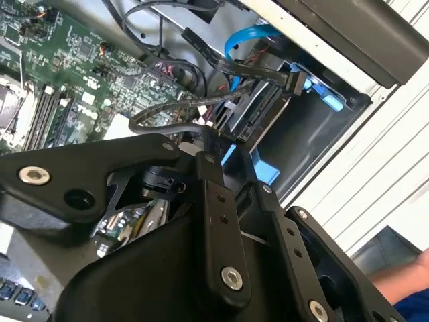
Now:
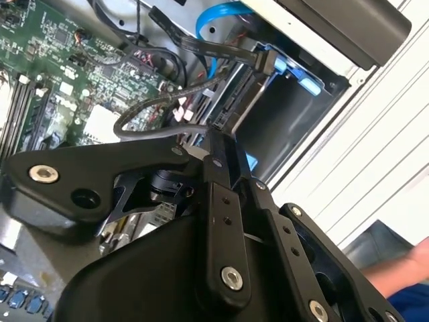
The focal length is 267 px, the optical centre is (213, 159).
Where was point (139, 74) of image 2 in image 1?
[159, 84]
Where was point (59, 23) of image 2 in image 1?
[84, 36]
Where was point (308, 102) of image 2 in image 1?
[327, 116]
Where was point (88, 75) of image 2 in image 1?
[110, 85]
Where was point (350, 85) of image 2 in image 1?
[371, 102]
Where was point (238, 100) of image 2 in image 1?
[263, 114]
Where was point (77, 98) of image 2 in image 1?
[98, 107]
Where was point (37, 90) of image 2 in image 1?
[62, 100]
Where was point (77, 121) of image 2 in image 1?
[97, 129]
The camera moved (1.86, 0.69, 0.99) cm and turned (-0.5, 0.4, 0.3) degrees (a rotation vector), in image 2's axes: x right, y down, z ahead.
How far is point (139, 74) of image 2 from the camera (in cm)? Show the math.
In image 1: (159, 84)
Lens distortion: small
Without the rotation = (159, 84) rotated by (0.5, -0.4, -0.3) degrees = (157, 82)
Parallax in x = 157 − 139 = 18 px
Pixels from centre = 157 − 213 = -56 px
Depth = (focal length × move right − pixels from centre × move ahead) / parallax = (267 × 1.86 − (-56) × 0.99) / 18 = (496.62 − (-55.44)) / 18 = 552.06 / 18 = 30.7 cm
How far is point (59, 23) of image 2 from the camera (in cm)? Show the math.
In image 1: (84, 36)
Lens distortion: small
Without the rotation = (84, 36) rotated by (0.5, -0.4, -0.3) degrees = (81, 33)
Parallax in x = 81 − 59 = 22 px
Pixels from centre = 81 − 213 = -132 px
Depth = (focal length × move right − pixels from centre × move ahead) / parallax = (267 × 1.86 − (-132) × 0.99) / 22 = (496.62 − (-130.68)) / 22 = 627.3 / 22 = 28.5 cm
